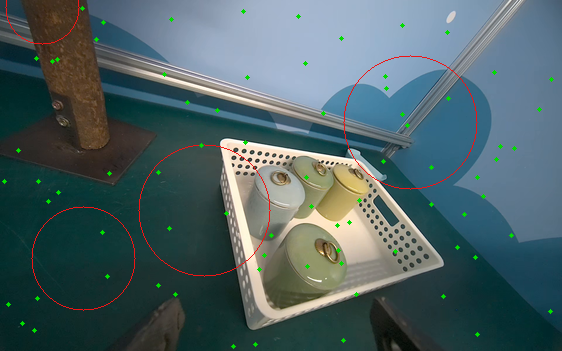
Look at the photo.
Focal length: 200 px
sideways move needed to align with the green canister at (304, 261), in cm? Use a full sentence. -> Compared with the fingertips, the green canister at (304, 261) sits off to the side by 2.7 cm to the right.
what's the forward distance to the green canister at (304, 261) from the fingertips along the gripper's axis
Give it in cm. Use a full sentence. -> Ignoring sideways offset, the green canister at (304, 261) is ahead of the fingertips along the gripper's pointing direction by 8.7 cm.
